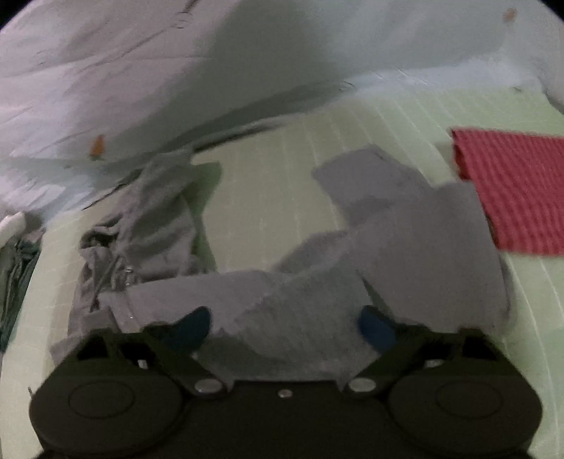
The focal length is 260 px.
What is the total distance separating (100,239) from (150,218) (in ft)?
0.419

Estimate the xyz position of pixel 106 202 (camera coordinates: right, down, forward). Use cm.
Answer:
(-37.9, -9.7, 44.9)

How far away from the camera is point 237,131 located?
40.7cm

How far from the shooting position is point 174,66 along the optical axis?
0.941 ft

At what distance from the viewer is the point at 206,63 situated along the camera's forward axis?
0.295 meters

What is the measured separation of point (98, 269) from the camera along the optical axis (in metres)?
0.302

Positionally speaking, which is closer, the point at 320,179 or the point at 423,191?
the point at 423,191

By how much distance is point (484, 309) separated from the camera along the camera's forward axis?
15.5 cm

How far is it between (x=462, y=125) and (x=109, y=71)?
53.5 cm

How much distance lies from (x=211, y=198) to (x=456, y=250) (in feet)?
0.948

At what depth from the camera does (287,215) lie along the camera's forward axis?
0.280 m

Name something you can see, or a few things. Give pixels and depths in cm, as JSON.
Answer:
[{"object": "green checked sheet", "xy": [268, 184], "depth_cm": 31.8}]

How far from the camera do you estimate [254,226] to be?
28.4cm

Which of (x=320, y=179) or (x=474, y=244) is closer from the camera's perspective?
(x=474, y=244)

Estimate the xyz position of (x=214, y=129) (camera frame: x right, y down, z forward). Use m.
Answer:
(-0.126, -0.203, 0.403)

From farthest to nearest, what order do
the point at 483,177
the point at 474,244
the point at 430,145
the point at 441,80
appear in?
the point at 441,80
the point at 430,145
the point at 483,177
the point at 474,244

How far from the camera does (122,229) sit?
0.284 metres

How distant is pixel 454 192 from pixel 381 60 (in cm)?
31.0
